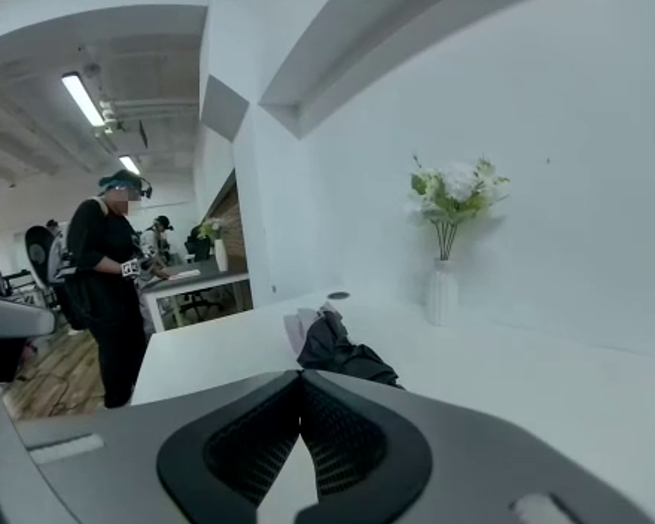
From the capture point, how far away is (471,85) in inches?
12.53

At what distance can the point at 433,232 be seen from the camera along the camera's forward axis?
0.47 m

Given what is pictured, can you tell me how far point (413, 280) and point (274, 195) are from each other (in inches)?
22.53

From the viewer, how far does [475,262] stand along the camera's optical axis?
1.309 feet

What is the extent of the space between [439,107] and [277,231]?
64.1 centimetres

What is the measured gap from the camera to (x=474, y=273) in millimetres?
404

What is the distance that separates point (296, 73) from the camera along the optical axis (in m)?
0.60

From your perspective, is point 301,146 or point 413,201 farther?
point 301,146

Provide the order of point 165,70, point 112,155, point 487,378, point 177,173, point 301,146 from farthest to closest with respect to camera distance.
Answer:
point 177,173 → point 112,155 → point 165,70 → point 301,146 → point 487,378

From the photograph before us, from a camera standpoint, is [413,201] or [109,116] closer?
[413,201]

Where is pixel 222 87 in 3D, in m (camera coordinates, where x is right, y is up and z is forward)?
(-0.391, 0.690, 0.686)

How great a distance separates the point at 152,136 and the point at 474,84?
4768 millimetres

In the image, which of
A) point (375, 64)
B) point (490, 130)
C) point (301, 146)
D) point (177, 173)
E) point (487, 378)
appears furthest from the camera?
point (177, 173)

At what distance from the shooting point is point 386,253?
592mm

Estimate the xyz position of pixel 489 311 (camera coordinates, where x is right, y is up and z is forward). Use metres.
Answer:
(0.311, -0.094, 0.385)

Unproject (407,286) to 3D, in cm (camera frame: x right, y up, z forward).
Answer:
(19.9, -6.1, 54.9)

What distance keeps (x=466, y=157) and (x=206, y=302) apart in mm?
3048

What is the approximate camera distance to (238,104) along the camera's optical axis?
0.76 meters

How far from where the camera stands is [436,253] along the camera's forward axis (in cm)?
46.7

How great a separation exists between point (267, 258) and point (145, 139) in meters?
4.32

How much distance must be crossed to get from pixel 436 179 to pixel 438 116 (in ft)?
0.67

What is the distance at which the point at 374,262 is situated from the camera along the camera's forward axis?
0.63m

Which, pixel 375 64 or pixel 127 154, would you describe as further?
pixel 127 154
